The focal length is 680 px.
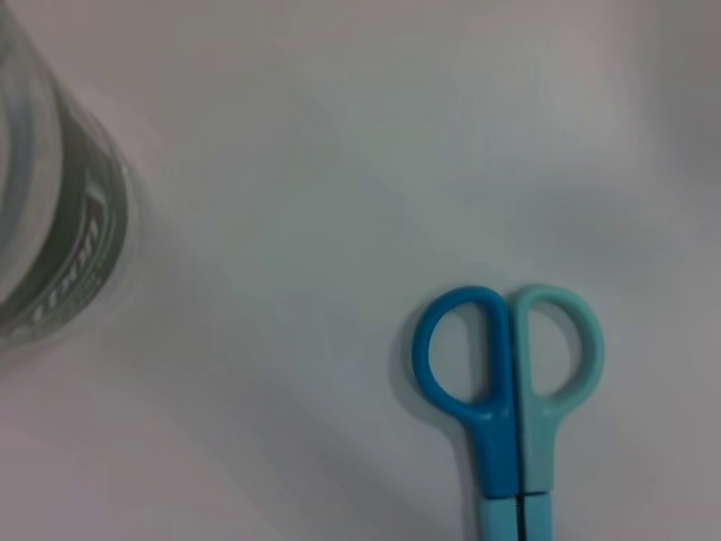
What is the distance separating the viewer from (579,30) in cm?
31.2

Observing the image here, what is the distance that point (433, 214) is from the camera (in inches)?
11.64

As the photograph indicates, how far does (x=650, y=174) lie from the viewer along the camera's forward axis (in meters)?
0.313

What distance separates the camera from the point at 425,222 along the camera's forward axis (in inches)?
11.61

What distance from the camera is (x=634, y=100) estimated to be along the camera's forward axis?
313 millimetres

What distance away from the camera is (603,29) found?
313 mm
